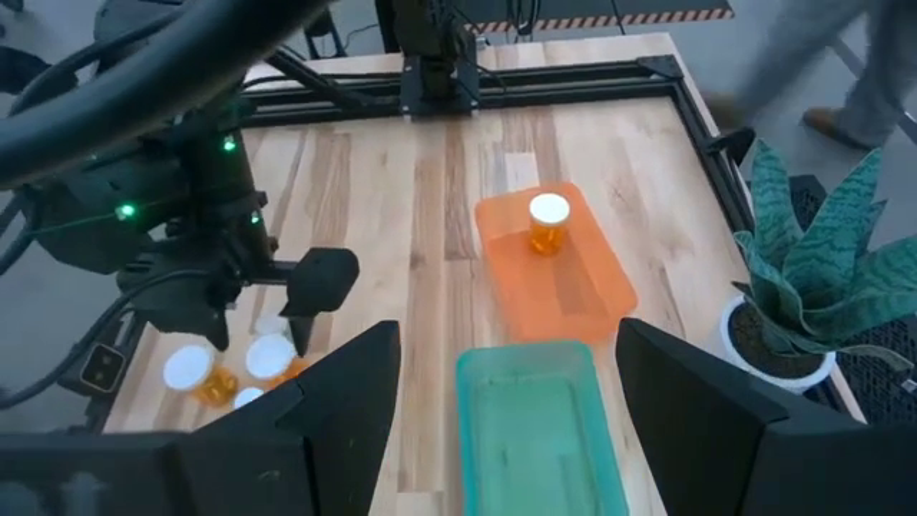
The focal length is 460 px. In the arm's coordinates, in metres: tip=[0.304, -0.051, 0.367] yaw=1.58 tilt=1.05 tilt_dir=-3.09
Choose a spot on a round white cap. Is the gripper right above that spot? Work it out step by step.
Round white cap: pixel (272, 351)
Going straight down, the gripper lands: below the picture
Error right in the picture ≈ -0.217 m
Error up in the picture ≈ 0.160 m
Picture right, in the arm's axes = (cos(yaw), sin(yaw)) = (cos(1.58), sin(1.58)) = (-0.009, 1.000)
Picture up, in the arm's axes = (-sin(yaw), cos(yaw)) = (-1.000, -0.009)
Move = error right × picture right + error up × picture up = -0.217 × (-0.009, 1.000) + 0.160 × (-1.000, -0.009) = (-0.158, -0.218) m
Target = tip + move = (0.304, -0.051) + (-0.158, -0.218) = (0.146, -0.269) m
Distance to move = √((-0.158)² + (-0.218)²) = 0.269 m
Lined up (within 0.02 m)? 0.269 ≥ 0.02, so no
